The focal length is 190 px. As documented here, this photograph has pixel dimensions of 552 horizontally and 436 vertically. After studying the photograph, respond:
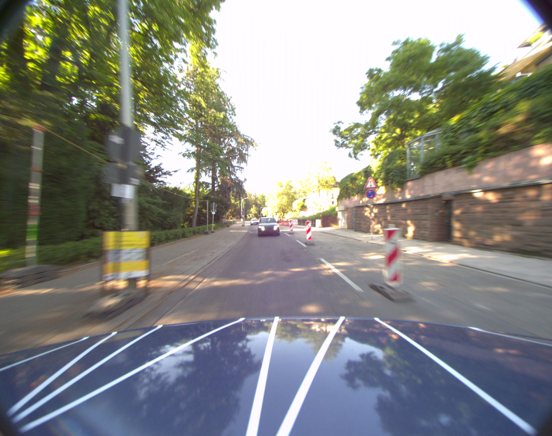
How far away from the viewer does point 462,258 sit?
22.5 feet

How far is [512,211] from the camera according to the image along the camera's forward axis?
6430 mm

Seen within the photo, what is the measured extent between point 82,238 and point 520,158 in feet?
53.3

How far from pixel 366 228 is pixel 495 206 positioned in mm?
9007

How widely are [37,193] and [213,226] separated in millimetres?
16054

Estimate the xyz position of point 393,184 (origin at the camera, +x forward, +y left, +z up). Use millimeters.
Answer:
(13364, -8020, 2438)

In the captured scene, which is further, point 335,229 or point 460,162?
point 335,229

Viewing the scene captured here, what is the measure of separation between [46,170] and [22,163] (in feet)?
1.45

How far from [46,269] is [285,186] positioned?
5899 centimetres

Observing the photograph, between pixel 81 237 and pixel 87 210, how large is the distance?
113 centimetres

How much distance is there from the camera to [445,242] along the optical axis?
9.79 meters

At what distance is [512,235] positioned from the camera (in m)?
6.42

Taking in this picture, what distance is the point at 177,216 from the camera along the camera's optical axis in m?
14.0

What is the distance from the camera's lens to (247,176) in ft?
103

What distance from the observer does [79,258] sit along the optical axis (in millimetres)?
5761

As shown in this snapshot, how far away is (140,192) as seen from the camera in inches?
457

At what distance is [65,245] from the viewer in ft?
20.8

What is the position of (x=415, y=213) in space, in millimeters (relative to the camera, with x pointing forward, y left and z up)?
(10724, -7656, 374)

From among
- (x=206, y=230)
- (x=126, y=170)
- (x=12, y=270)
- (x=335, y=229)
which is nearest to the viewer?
(x=126, y=170)

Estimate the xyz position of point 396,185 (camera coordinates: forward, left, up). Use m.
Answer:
(12.66, -7.82, 2.24)

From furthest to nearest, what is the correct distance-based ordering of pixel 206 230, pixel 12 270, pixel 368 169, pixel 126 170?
pixel 206 230, pixel 368 169, pixel 12 270, pixel 126 170

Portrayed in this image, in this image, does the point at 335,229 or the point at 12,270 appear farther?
the point at 335,229
